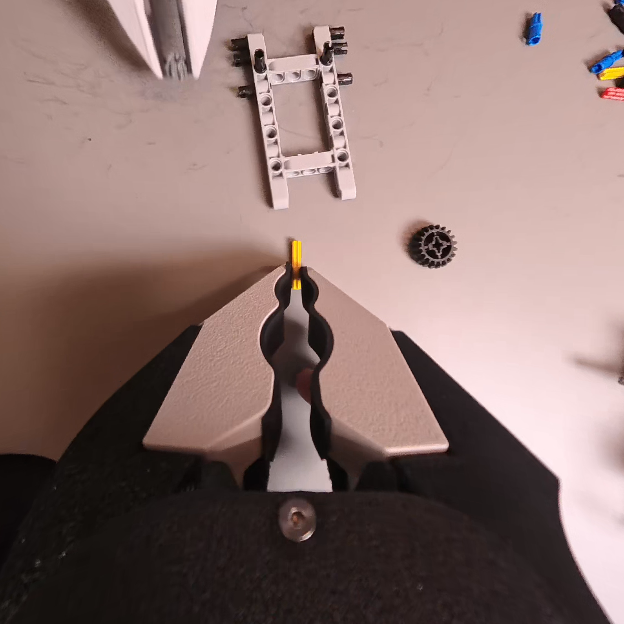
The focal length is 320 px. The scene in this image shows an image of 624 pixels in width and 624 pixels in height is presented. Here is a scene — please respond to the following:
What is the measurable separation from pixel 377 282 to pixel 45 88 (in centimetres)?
18.9

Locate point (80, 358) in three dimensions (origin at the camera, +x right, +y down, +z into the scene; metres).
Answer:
(-0.110, 0.022, 0.147)

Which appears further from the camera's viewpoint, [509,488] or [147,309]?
[147,309]

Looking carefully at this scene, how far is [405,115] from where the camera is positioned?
15.9 centimetres

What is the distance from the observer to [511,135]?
16.3 cm

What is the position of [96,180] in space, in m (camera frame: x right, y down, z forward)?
(-0.105, -0.064, 0.147)

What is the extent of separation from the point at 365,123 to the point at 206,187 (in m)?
0.09

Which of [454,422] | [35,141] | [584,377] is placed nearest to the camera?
[454,422]

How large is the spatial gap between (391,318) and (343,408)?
9.3 cm

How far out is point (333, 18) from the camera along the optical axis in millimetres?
156

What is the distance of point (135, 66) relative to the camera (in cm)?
14.8

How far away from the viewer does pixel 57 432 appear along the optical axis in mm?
146

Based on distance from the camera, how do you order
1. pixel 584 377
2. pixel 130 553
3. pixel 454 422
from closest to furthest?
pixel 130 553 → pixel 454 422 → pixel 584 377

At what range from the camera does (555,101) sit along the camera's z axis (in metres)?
0.17

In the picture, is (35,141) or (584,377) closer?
(35,141)

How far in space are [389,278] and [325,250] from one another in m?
0.04

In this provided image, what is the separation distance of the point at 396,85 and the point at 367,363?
0.15 metres

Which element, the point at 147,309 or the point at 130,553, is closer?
the point at 130,553

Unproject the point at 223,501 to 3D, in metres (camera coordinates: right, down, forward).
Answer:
(-0.015, 0.031, 0.052)

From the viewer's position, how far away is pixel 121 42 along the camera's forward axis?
0.15 m

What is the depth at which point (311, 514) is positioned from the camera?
0.05m

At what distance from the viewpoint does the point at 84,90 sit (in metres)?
0.15

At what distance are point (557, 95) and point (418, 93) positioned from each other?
7.4 centimetres
